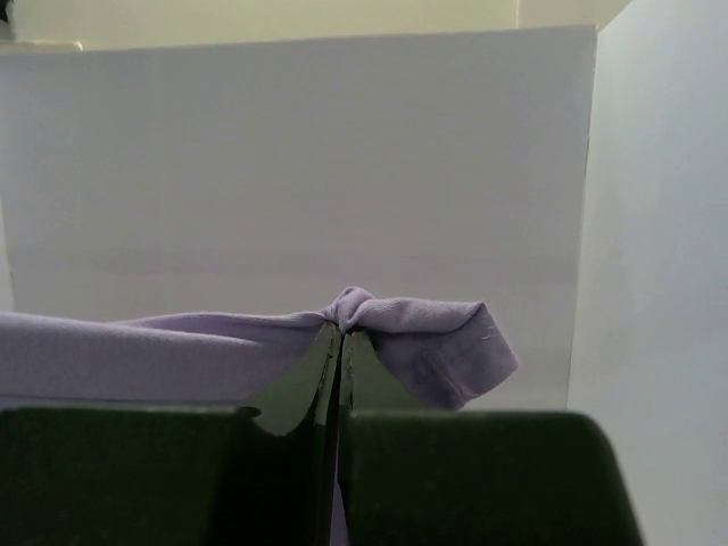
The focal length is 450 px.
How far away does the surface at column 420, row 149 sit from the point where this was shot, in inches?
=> 32.3 inches
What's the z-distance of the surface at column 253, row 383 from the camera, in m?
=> 0.142 meters
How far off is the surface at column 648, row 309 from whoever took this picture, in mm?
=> 554 millimeters
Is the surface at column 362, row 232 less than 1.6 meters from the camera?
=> Yes
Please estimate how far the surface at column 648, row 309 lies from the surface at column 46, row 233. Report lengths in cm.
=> 114.1 centimeters
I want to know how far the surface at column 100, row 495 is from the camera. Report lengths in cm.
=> 3.0 centimeters
